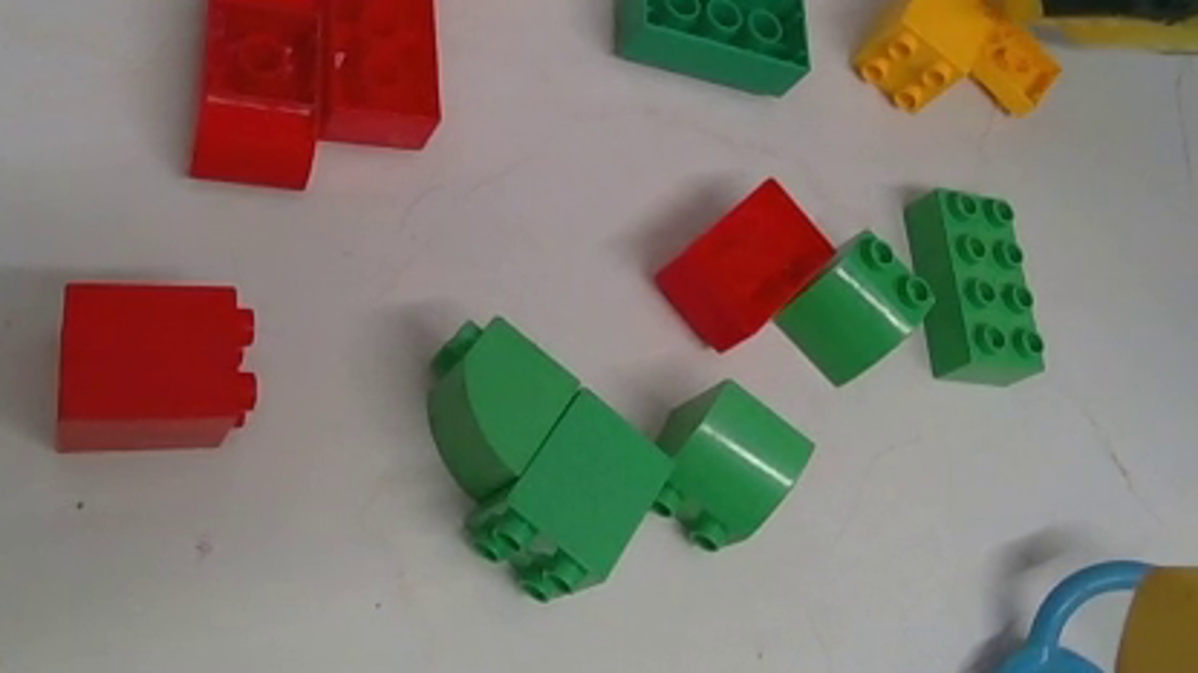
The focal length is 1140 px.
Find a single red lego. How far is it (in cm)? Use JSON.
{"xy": [148, 365], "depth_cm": 25.4}
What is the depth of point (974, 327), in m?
0.37
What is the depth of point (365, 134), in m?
0.32
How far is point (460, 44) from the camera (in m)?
0.36
